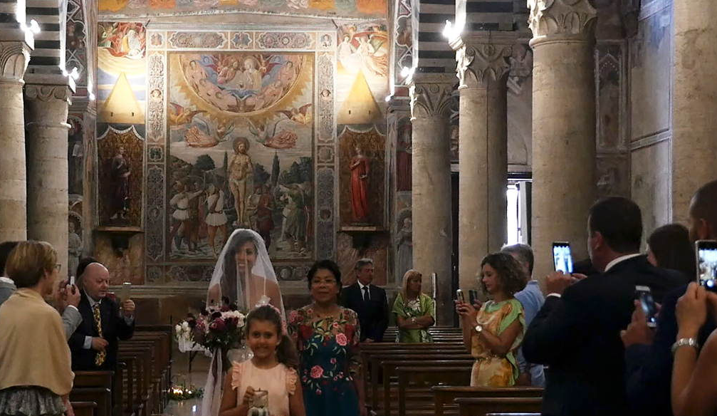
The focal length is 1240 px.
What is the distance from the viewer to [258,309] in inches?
226

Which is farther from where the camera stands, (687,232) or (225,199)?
(225,199)

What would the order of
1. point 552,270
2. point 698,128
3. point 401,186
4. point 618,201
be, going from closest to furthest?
point 618,201
point 698,128
point 552,270
point 401,186

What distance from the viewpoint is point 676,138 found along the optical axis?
7.69 metres

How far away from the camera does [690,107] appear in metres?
7.54

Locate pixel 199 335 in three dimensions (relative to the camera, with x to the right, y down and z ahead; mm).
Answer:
(-837, 671, 6454)

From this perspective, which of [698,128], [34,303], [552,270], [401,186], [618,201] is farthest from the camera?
[401,186]

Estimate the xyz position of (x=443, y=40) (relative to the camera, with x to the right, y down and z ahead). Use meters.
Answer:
(1.35, -2.65, 19.85)

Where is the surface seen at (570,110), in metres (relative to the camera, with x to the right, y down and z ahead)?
(2.00, -0.92, 11.88)

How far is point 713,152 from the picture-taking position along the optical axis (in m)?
7.48

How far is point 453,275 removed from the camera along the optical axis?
2325cm

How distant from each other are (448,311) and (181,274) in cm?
643

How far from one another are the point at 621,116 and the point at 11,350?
1889cm

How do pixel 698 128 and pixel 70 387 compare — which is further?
pixel 698 128

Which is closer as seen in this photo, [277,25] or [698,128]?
[698,128]

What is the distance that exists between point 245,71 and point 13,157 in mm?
8958

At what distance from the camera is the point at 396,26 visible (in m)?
23.7

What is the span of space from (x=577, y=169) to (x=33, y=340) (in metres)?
7.28

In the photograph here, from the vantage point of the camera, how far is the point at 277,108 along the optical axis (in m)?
24.6

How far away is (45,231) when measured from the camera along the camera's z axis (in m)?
20.0

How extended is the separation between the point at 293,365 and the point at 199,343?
0.93 m

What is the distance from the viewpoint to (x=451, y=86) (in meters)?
20.0

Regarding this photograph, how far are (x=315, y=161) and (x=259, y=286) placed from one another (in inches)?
702
